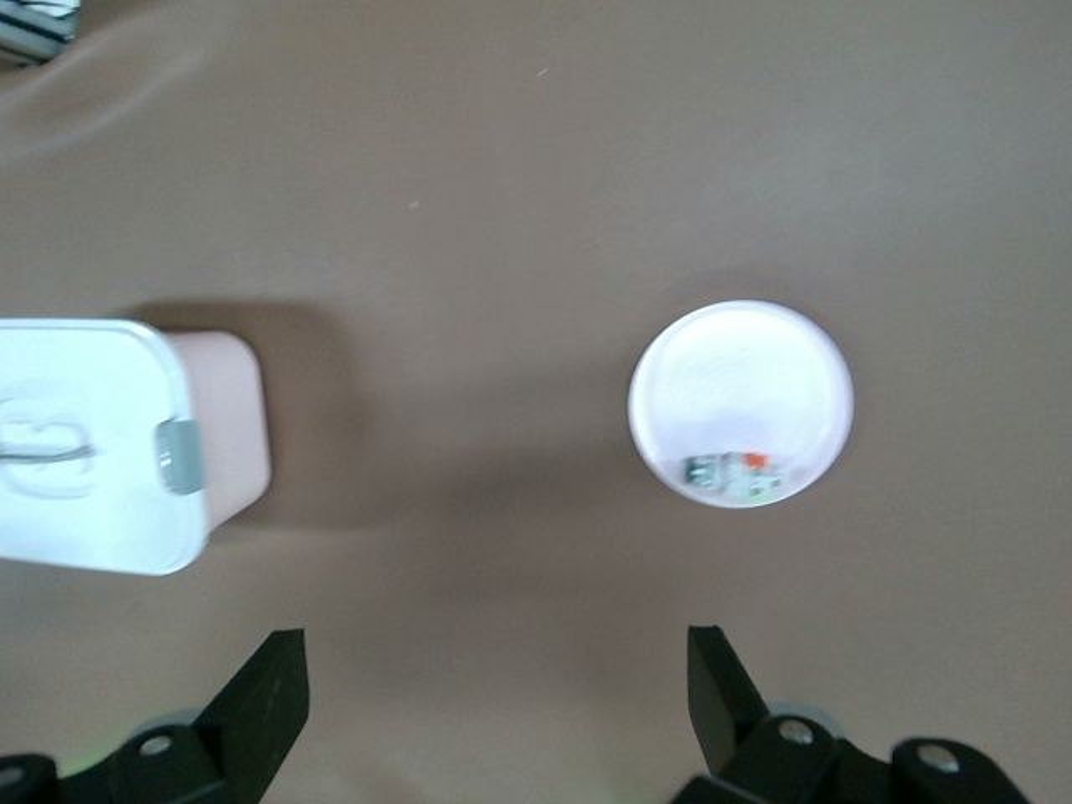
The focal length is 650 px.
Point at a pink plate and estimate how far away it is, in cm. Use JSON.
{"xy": [741, 402], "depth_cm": 58.0}
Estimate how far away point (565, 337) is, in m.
0.612
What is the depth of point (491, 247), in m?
0.613
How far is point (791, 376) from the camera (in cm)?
56.4
